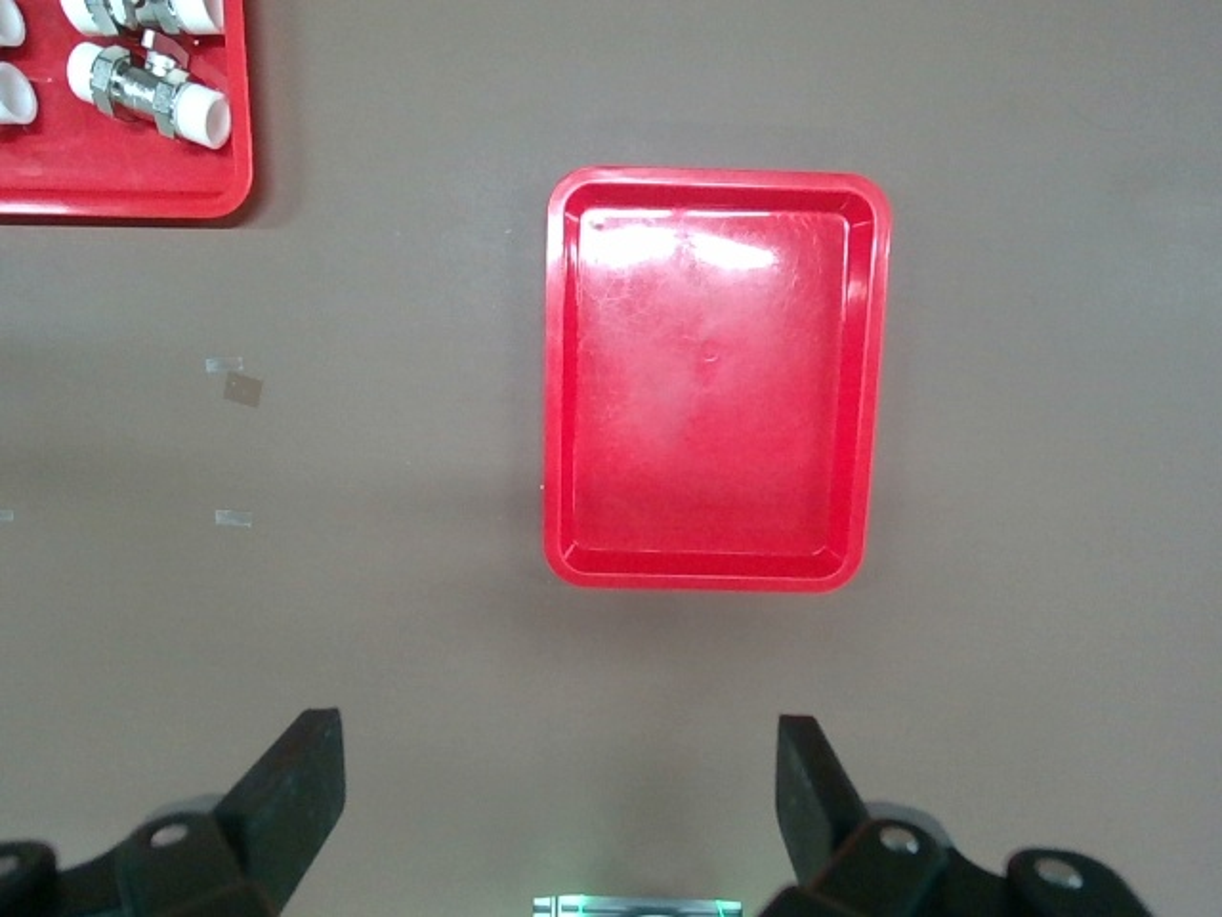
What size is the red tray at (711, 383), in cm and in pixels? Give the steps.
Actual size ≈ 33.2 cm
Edges: (709, 589), (719, 170)
Size in the image = sqrt((719 - 709)^2 + (589 - 170)^2) = 419 px
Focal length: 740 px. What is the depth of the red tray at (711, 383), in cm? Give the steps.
Depth = focal length * actual size / size in the image = 740 * 33.2 / 419 = 58.6 cm
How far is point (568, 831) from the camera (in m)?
0.689
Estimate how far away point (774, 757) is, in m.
0.675
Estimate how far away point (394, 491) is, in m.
0.631
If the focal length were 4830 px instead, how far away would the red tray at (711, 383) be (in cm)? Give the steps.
Depth = focal length * actual size / size in the image = 4830 * 33.2 / 419 = 382.7 cm
